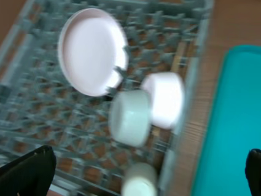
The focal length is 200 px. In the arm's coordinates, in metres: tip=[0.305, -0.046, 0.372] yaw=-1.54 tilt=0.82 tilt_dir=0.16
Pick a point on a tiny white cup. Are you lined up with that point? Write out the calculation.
Tiny white cup: at (140, 181)
Going straight down, the gripper lands at: (170, 158)
Gap right in the picture ≈ -0.052 m
Gap up in the picture ≈ -0.036 m
Picture right, in the arm's axes = (cos(yaw), sin(yaw)) = (cos(-1.54), sin(-1.54)) = (0.031, -1.000)
Picture up, in the arm's axes = (-sin(yaw), cos(yaw)) = (1.000, 0.031)
Move = gap right · picture right + gap up · picture up = -0.052 · (0.031, -1.000) + (-0.036) · (1.000, 0.031) = (-0.038, 0.051) m
Target = tip + move = (0.305, -0.046) + (-0.038, 0.051) = (0.267, 0.005) m
Length of the move = √((-0.038)² + 0.051²) = 0.064 m
Lined up (within 0.02 m)? 0.064 ≥ 0.02, so no
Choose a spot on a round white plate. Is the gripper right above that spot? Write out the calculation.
Round white plate: at (90, 52)
Going straight down, the gripper lands at: (170, 158)
Gap right in the picture ≈ -0.169 m
Gap up in the picture ≈ 0.216 m
Picture right, in the arm's axes = (cos(yaw), sin(yaw)) = (cos(-1.54), sin(-1.54)) = (0.031, -1.000)
Picture up, in the arm's axes = (-sin(yaw), cos(yaw)) = (1.000, 0.031)
Move = gap right · picture right + gap up · picture up = -0.169 · (0.031, -1.000) + 0.216 · (1.000, 0.031) = (0.211, 0.176) m
Target = tip + move = (0.305, -0.046) + (0.211, 0.176) = (0.516, 0.130) m
Length of the move = √(0.211² + 0.176²) = 0.275 m
Lined up (within 0.02 m)? 0.275 ≥ 0.02, so no
